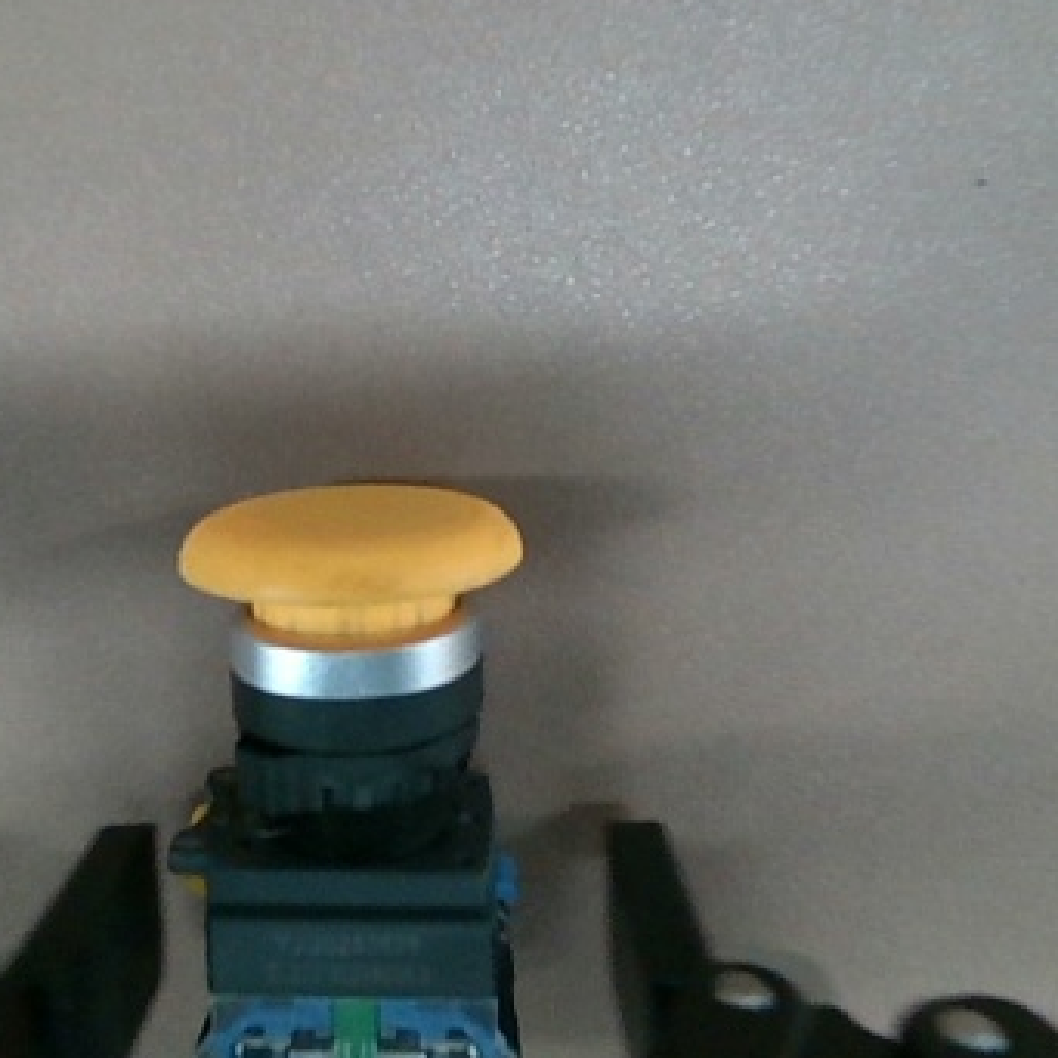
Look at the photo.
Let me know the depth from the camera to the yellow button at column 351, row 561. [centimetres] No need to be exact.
13
